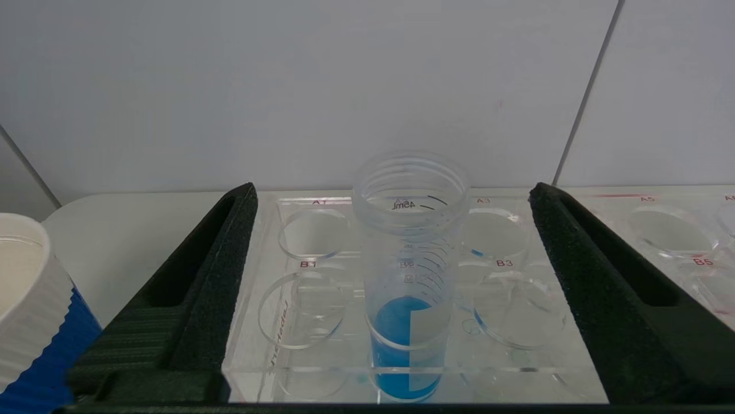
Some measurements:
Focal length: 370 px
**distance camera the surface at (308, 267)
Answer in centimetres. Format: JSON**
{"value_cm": 24.5}

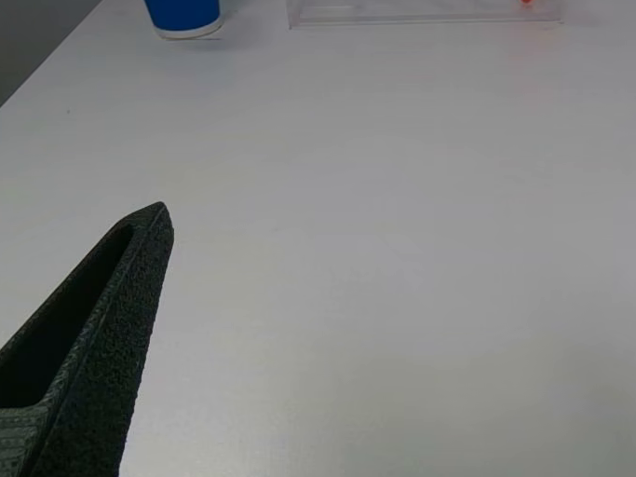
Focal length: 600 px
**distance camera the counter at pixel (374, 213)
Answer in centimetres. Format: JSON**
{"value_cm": 33.6}

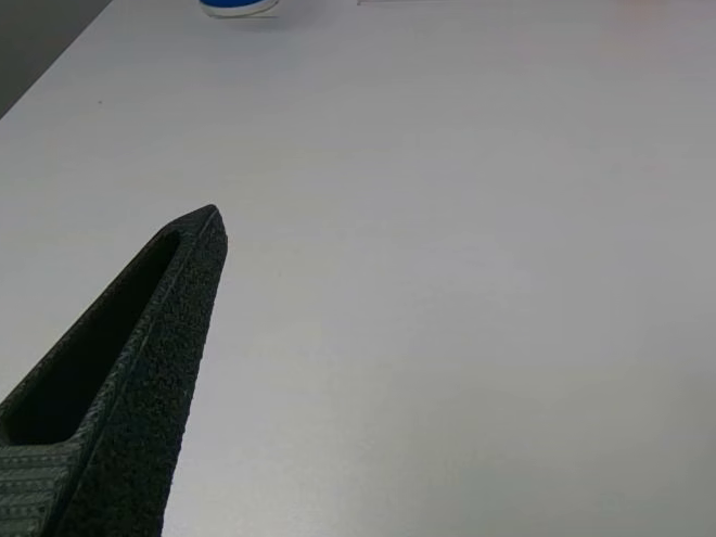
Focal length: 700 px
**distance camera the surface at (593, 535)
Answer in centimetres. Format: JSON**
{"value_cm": 21.4}

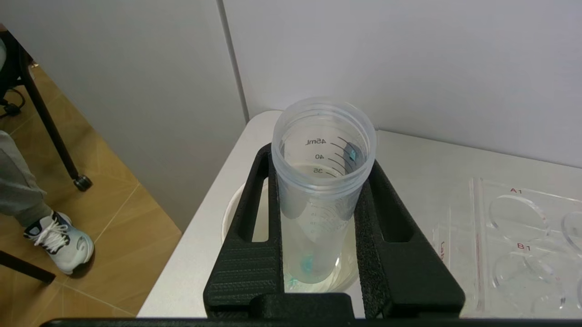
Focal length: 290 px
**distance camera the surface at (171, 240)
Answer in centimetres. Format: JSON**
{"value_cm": 106.1}

